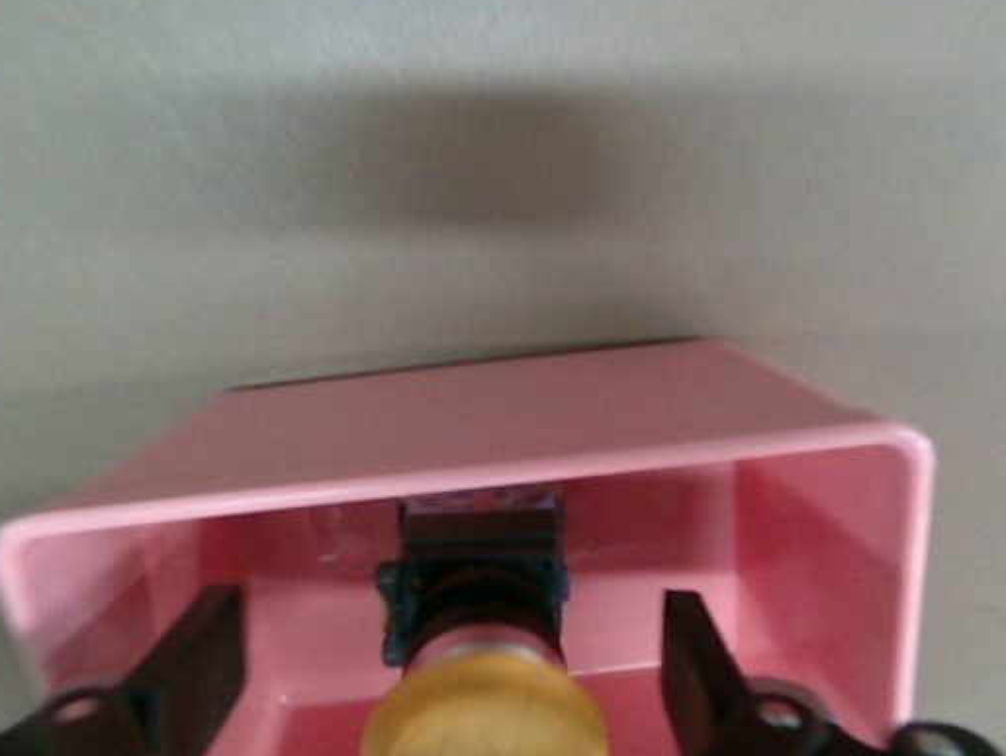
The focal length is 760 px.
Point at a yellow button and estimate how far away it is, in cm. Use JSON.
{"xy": [476, 727], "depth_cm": 11.4}
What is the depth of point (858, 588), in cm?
14.2
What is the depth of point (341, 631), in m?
0.20
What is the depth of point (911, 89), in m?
0.17
